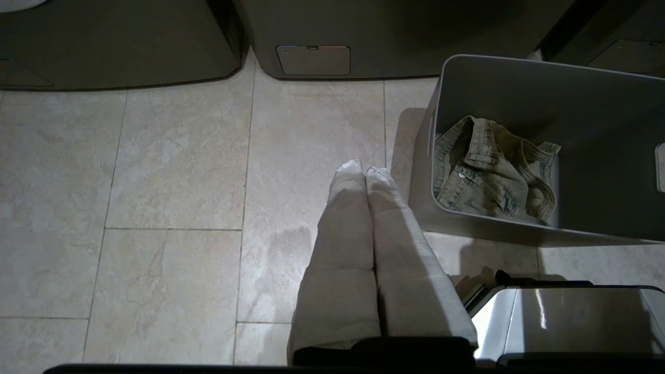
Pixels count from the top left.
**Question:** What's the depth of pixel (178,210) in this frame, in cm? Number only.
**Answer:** 79.0

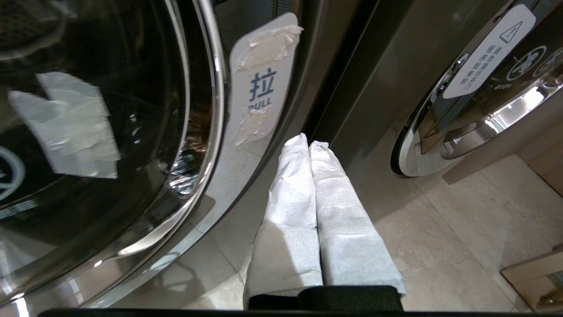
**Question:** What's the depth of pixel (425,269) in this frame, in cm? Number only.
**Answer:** 81.0

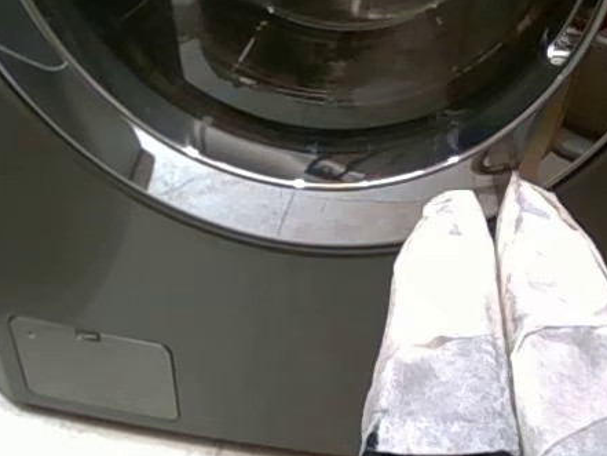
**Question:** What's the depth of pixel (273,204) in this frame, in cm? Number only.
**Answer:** 71.2

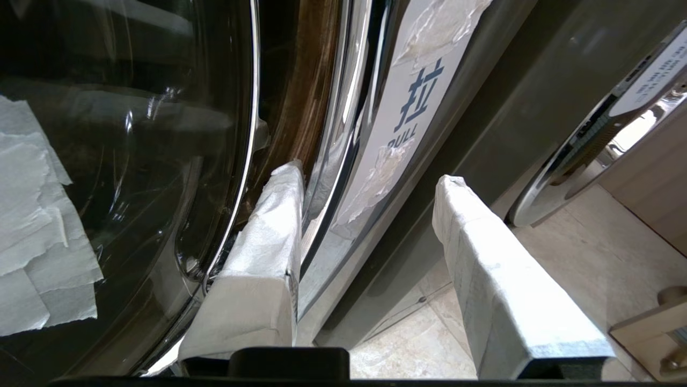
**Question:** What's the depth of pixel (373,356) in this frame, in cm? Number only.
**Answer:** 66.4

